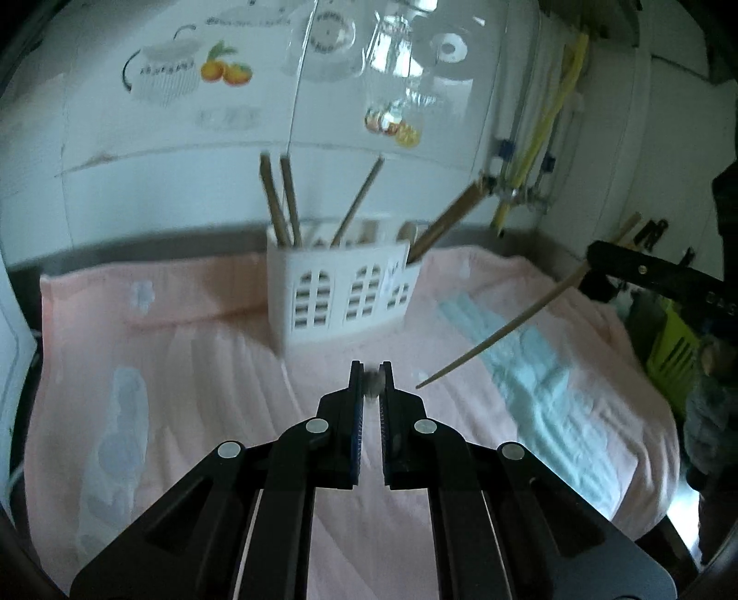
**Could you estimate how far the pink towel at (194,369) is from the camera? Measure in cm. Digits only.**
27.3

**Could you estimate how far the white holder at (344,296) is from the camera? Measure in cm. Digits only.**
31.1

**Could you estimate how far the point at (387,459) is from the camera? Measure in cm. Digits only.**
7.2

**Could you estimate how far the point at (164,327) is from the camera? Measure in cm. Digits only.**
30.6

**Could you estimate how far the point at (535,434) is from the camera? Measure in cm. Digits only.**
27.8

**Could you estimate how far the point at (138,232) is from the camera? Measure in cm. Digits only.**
27.5

